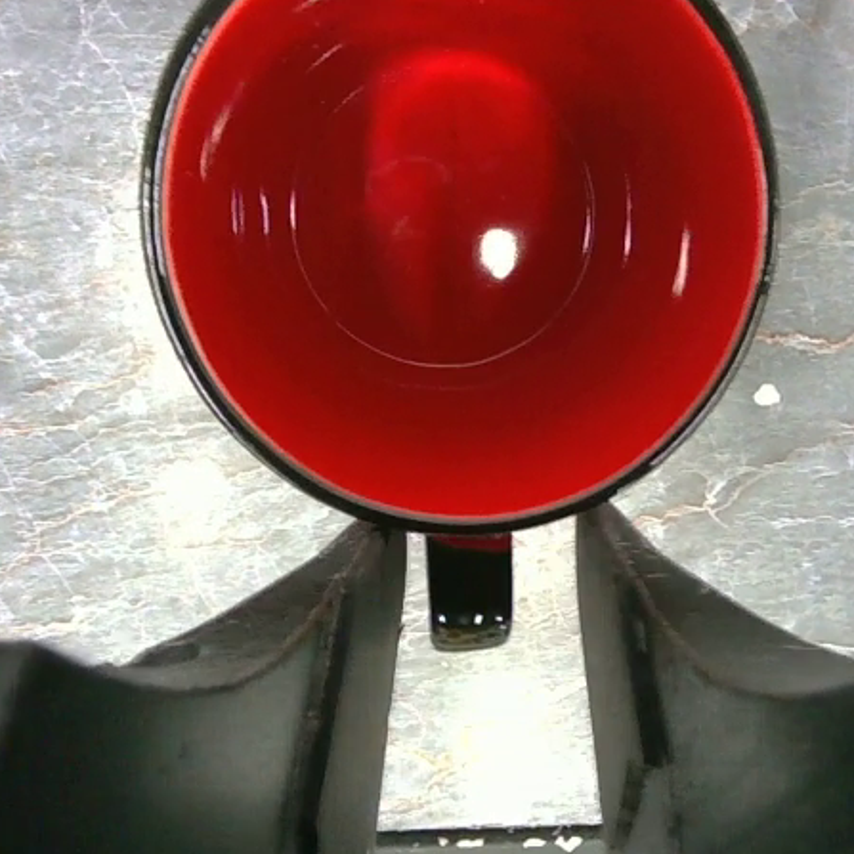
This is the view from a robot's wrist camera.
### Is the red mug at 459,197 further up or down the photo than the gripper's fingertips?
up

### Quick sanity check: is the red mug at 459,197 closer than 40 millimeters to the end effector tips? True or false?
false

